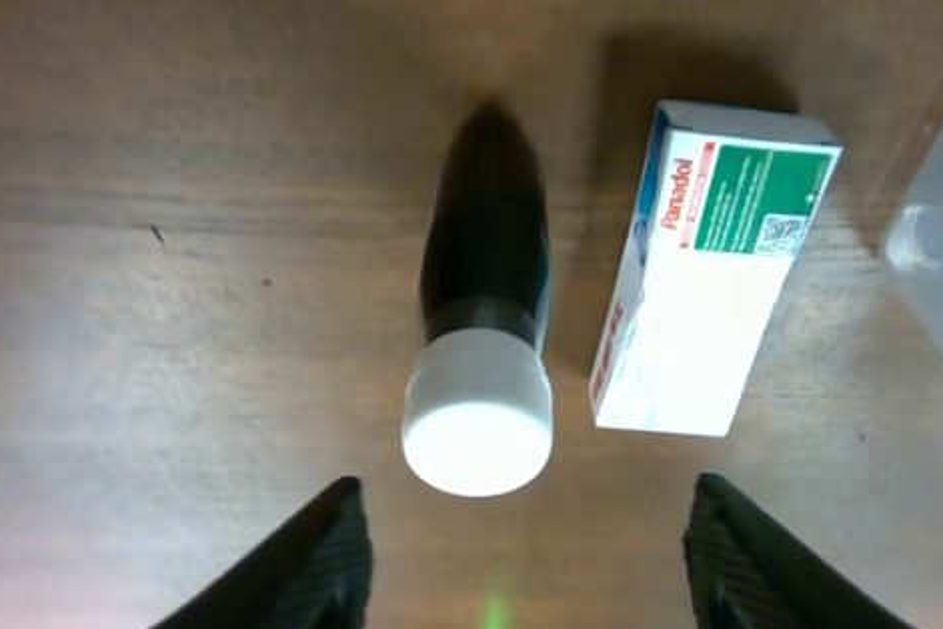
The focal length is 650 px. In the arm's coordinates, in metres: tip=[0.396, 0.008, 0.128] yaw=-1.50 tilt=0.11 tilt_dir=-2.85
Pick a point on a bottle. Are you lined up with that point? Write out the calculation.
Bottle: pixel (483, 309)
Spot straight below the gripper: (524, 285)
Offset right in the image ≈ -0.009 m
Offset up in the image ≈ -0.001 m
Image right, in the arm's axes = (cos(yaw), sin(yaw)) = (cos(-1.50), sin(-1.50)) = (0.071, -0.997)
Image up, in the arm's axes = (-sin(yaw), cos(yaw)) = (0.997, 0.071)
Move = offset right × image right + offset up × image up = -0.009 × (0.071, -0.997) + (-0.001) × (0.997, 0.071) = (-0.002, 0.009) m
Goal = tip + move = (0.396, 0.008) + (-0.002, 0.009) = (0.394, 0.017) m
Length of the move = √((-0.002)² + 0.009²) = 0.009 m
Lined up (within 0.02 m)? 0.009 < 0.02, so yes
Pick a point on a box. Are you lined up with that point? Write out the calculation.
Box: pixel (713, 263)
Spot straight below the gripper: (524, 285)
Offset right in the image ≈ 0.059 m
Offset up in the image ≈ -0.022 m, ignoring height (the point only appears above the landing spot because of the viewpoint)
Image right, in the arm's axes = (cos(yaw), sin(yaw)) = (cos(-1.50), sin(-1.50)) = (0.071, -0.997)
Image up, in the arm's axes = (-sin(yaw), cos(yaw)) = (0.997, 0.071)
Move = offset right × image right + offset up × image up = 0.059 × (0.071, -0.997) + (-0.022) × (0.997, 0.071) = (-0.018, -0.060) m
Goal = tip + move = (0.396, 0.008) + (-0.018, -0.060) = (0.378, -0.052) m
Length of the move = √((-0.018)² + (-0.060)²) = 0.063 m
Lined up (within 0.02 m)? 0.063 ≥ 0.02, so no
